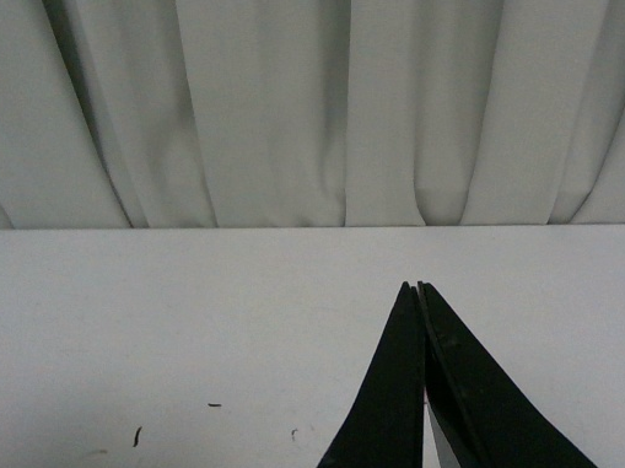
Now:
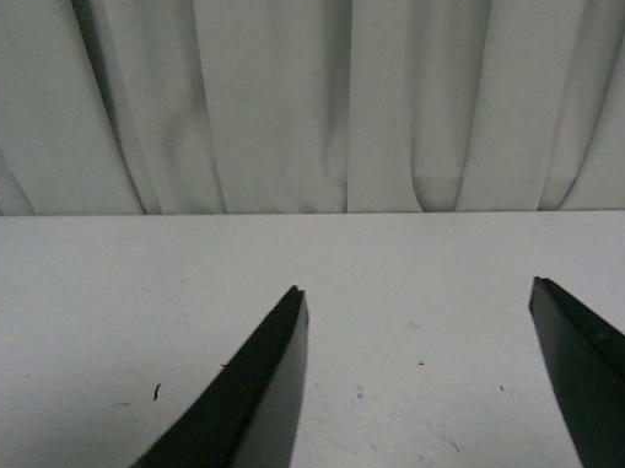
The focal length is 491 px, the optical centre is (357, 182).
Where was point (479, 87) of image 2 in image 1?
[488, 98]
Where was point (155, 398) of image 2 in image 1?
[135, 444]
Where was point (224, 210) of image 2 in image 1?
[214, 224]
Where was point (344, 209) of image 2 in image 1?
[342, 223]
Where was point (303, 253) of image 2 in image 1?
[299, 272]
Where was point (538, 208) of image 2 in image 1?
[548, 221]
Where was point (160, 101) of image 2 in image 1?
[142, 111]
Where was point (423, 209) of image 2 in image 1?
[426, 223]
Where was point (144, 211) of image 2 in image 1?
[130, 225]
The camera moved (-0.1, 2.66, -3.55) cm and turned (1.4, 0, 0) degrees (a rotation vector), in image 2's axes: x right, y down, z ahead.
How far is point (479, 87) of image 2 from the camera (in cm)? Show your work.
Same point in image 1: (488, 98)
Lens distortion: small
Corrected for the turn = (488, 98) rotated by (-1.4, 0, 0) degrees = (487, 110)
Parallax in y = 110 - 87 = 23 px
Pixels from centre = 110 - 182 = -72 px
Depth = (focal length * move down - pixels from centre * move ahead) / parallax = (491 * 2.66 - (-72) * (-3.55)) / 23 = (1306.06 - 255.6) / 23 = 1050.46 / 23 = 45.7 cm
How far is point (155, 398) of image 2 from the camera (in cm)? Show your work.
Same point in image 1: (135, 444)
Lens distortion: small
Corrected for the turn = (135, 444) rotated by (-1.4, 0, 0) degrees = (132, 460)
Parallax in y = 460 - 398 = 62 px
Pixels from centre = 460 - 182 = 278 px
Depth = (focal length * move down - pixels from centre * move ahead) / parallax = (491 * 2.66 - 278 * (-3.55)) / 62 = (1306.06 - (-986.9)) / 62 = 2292.96 / 62 = 37.0 cm
